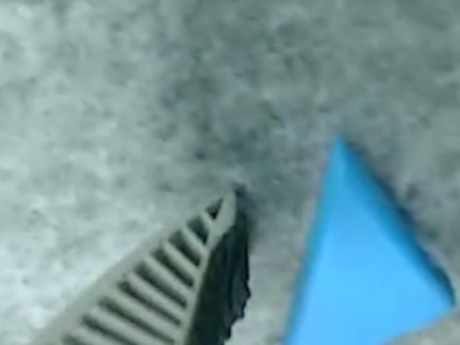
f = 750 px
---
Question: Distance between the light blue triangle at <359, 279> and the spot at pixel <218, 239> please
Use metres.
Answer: 0.024 metres

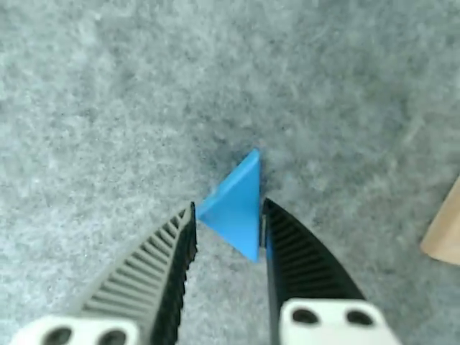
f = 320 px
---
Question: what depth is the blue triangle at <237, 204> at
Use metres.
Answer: 0.124 metres

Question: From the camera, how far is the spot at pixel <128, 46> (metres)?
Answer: 0.115 metres

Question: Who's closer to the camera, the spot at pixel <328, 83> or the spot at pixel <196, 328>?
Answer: the spot at pixel <328, 83>

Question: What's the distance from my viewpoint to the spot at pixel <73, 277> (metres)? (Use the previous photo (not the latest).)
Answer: 0.127 metres

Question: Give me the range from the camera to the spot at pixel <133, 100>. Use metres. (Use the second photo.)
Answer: 0.121 metres

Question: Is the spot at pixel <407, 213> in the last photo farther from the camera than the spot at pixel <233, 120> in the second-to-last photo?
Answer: yes

